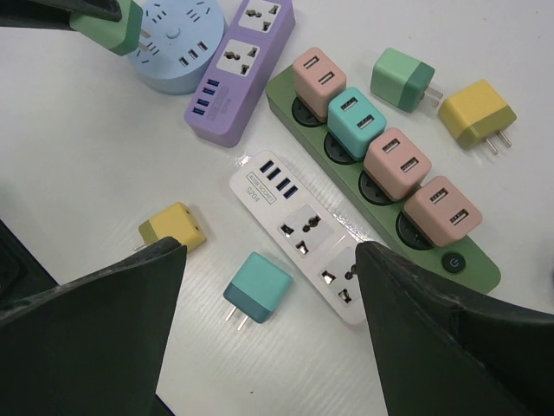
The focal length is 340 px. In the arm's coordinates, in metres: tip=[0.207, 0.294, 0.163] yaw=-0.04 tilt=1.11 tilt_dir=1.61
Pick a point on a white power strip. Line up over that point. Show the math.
White power strip: pixel (316, 242)
Where the gripper would land: (297, 265)
Gap right in the image ≈ 0.014 m
Gap up in the image ≈ 0.018 m
Image right, in the arm's axes = (cos(yaw), sin(yaw)) = (cos(-0.04), sin(-0.04)) = (0.999, -0.040)
Image up, in the arm's axes = (-sin(yaw), cos(yaw)) = (0.040, 0.999)
Move = gap right × image right + gap up × image up = 0.014 × (0.999, -0.040) + 0.018 × (0.040, 0.999) = (0.015, 0.017) m
New position = tip + move = (0.207, 0.294) + (0.015, 0.017) = (0.222, 0.311) m
Length of the move = √(0.015² + 0.017²) = 0.023 m
Lined up before moving (within 0.02 m)? 0.023 ≥ 0.02, so no
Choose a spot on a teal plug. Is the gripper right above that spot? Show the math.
Teal plug: pixel (258, 286)
Where the gripper would land: (297, 265)
Gap right in the image ≈ -0.032 m
Gap up in the image ≈ -0.016 m
Image right, in the arm's axes = (cos(yaw), sin(yaw)) = (cos(-0.04), sin(-0.04)) = (0.999, -0.040)
Image up, in the arm's axes = (-sin(yaw), cos(yaw)) = (0.040, 0.999)
Move = gap right × image right + gap up × image up = -0.032 × (0.999, -0.040) + (-0.016) × (0.040, 0.999) = (-0.033, -0.015) m
New position = tip + move = (0.207, 0.294) + (-0.033, -0.015) = (0.174, 0.279) m
Length of the move = √((-0.033)² + (-0.015)²) = 0.036 m
Lined up (within 0.02 m)? 0.036 ≥ 0.02, so no
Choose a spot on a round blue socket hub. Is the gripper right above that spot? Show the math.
Round blue socket hub: pixel (182, 32)
Where the gripper would land: (297, 265)
Gap right in the image ≈ -0.113 m
Gap up in the image ≈ 0.231 m
Image right, in the arm's axes = (cos(yaw), sin(yaw)) = (cos(-0.04), sin(-0.04)) = (0.999, -0.040)
Image up, in the arm's axes = (-sin(yaw), cos(yaw)) = (0.040, 0.999)
Move = gap right × image right + gap up × image up = -0.113 × (0.999, -0.040) + 0.231 × (0.040, 0.999) = (-0.104, 0.235) m
New position = tip + move = (0.207, 0.294) + (-0.104, 0.235) = (0.103, 0.529) m
Length of the move = √((-0.104)² + 0.235²) = 0.257 m
Lined up (within 0.02 m)? 0.257 ≥ 0.02, so no
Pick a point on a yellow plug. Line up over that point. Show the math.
Yellow plug: pixel (476, 114)
Where the gripper would land: (297, 265)
Gap right in the image ≈ 0.147 m
Gap up in the image ≈ 0.119 m
Image right, in the arm's axes = (cos(yaw), sin(yaw)) = (cos(-0.04), sin(-0.04)) = (0.999, -0.040)
Image up, in the arm's axes = (-sin(yaw), cos(yaw)) = (0.040, 0.999)
Move = gap right × image right + gap up × image up = 0.147 × (0.999, -0.040) + 0.119 × (0.040, 0.999) = (0.152, 0.113) m
New position = tip + move = (0.207, 0.294) + (0.152, 0.113) = (0.359, 0.407) m
Length of the move = √(0.152² + 0.113²) = 0.189 m
Lined up before moving (within 0.02 m)? 0.189 ≥ 0.02, so no
